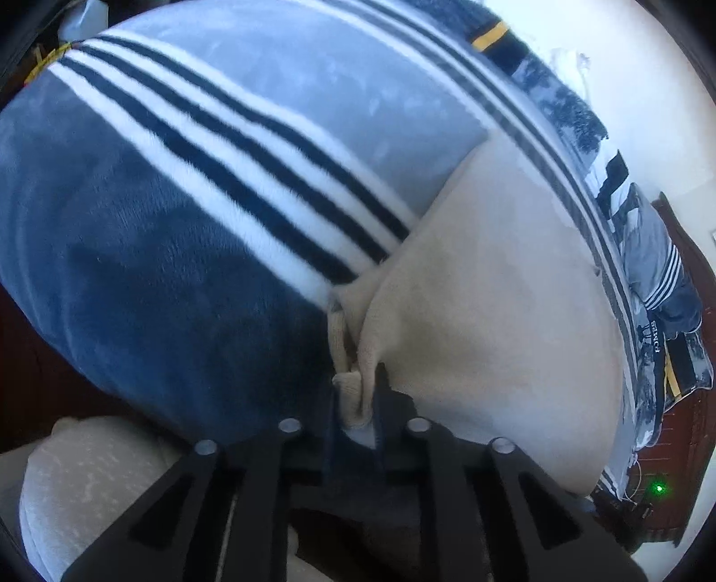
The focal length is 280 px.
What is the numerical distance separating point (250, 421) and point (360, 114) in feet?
0.65

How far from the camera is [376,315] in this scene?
4.72 inches

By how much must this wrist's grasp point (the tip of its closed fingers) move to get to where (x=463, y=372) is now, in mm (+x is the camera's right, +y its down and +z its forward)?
(56, 2, 0)

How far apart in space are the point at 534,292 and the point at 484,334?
85 millimetres

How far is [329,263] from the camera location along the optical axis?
0.421 ft

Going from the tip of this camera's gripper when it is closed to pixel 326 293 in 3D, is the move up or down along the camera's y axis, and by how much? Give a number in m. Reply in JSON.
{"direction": "up", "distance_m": 0.038}

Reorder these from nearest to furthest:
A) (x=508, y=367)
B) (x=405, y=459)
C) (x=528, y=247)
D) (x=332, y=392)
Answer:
(x=405, y=459)
(x=332, y=392)
(x=508, y=367)
(x=528, y=247)

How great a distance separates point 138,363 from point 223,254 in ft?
0.19

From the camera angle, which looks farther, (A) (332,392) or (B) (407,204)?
(B) (407,204)

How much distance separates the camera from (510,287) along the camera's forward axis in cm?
16.7

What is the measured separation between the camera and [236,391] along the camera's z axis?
3.92 inches

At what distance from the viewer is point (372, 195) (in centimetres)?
14.9

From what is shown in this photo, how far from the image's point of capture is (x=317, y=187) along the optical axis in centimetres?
13.5

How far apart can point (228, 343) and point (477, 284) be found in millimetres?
135

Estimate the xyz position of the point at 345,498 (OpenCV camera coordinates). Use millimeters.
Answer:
(-4, 96, 110)

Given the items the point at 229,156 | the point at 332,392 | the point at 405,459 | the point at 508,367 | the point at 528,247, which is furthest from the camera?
the point at 528,247

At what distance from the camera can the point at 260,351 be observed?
10.7cm

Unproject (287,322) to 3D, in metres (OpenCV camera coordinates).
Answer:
(-0.028, 0.009, 0.115)

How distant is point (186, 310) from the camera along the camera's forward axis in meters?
0.10

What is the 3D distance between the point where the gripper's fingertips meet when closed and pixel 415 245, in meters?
0.07

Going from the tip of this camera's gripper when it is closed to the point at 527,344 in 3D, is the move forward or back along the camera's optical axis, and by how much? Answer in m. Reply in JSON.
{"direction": "forward", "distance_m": 0.028}

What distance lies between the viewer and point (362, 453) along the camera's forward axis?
0.12m

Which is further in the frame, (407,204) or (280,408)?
(407,204)

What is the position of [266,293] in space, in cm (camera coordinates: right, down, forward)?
(-3.7, -0.3, 11.3)

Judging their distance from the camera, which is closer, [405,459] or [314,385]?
[405,459]

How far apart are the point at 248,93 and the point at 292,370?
0.17 metres

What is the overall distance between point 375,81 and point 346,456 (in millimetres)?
275
